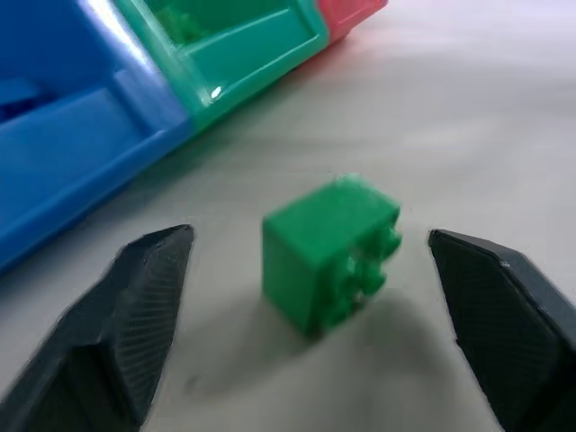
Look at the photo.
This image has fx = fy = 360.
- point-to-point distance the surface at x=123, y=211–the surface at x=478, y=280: 4.6 in.
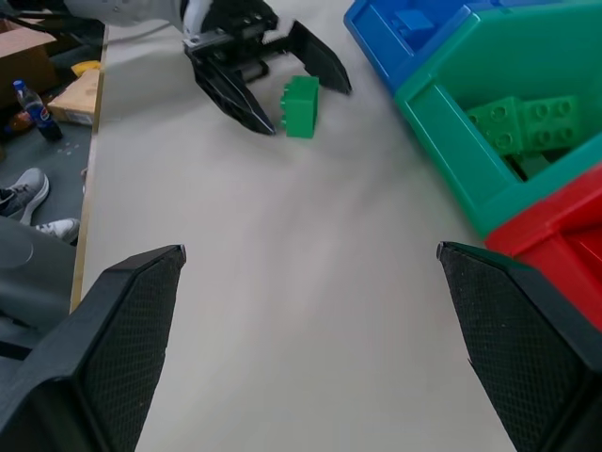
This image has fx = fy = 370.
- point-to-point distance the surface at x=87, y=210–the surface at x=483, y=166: 9.4 in.
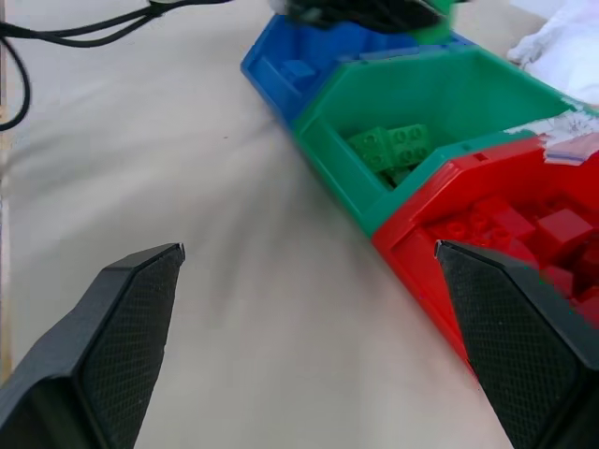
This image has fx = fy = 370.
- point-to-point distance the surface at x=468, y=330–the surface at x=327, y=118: 9.0 in.
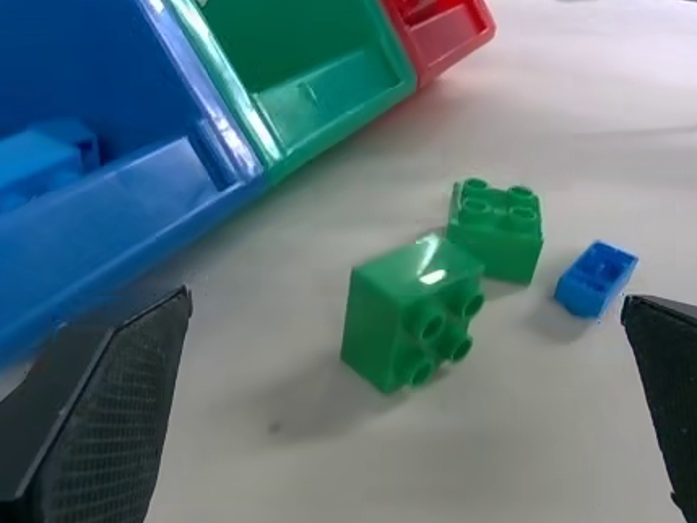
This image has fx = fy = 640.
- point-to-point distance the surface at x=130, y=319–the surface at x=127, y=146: 5.4 in.
